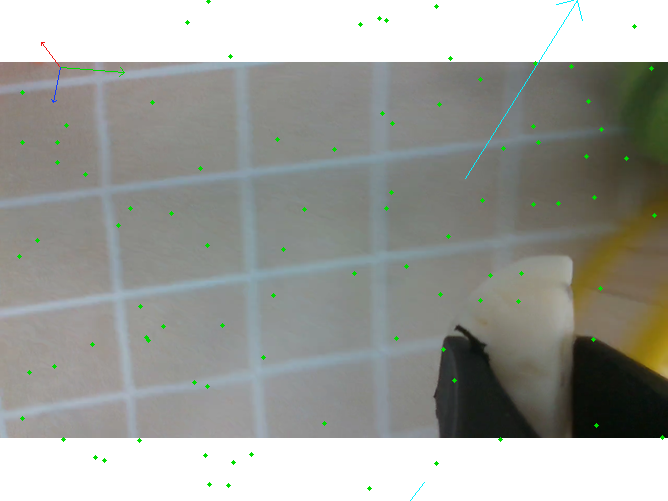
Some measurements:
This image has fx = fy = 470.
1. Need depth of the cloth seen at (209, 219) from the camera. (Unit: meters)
0.176
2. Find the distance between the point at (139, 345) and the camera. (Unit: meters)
0.180
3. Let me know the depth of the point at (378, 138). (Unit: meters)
0.176
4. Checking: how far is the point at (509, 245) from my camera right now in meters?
0.186
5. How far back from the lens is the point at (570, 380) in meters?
0.110
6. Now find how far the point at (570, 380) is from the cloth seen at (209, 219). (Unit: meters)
0.129
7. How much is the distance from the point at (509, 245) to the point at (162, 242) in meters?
0.133
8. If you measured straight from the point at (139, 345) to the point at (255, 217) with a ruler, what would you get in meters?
0.066
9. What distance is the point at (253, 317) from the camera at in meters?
0.182
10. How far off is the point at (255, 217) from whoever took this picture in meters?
0.177
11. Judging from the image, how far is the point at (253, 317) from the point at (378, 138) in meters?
0.083
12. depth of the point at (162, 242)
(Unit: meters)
0.176
